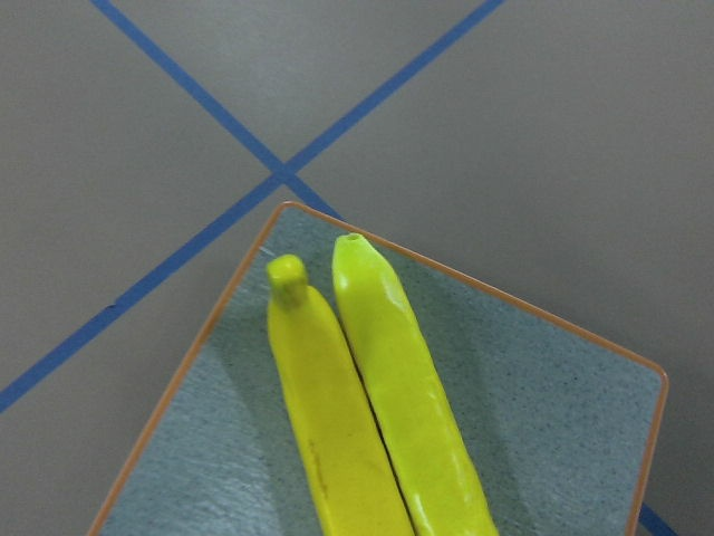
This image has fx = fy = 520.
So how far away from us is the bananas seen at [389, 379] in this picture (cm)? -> roughly 22.6cm
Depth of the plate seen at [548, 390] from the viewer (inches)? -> roughly 10.0in
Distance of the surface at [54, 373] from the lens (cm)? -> roughly 29.1cm
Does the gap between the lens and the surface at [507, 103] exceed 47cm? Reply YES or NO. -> NO
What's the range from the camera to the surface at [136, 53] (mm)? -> roughly 368mm
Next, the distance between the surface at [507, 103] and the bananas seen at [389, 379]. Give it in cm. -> roughly 24.1cm
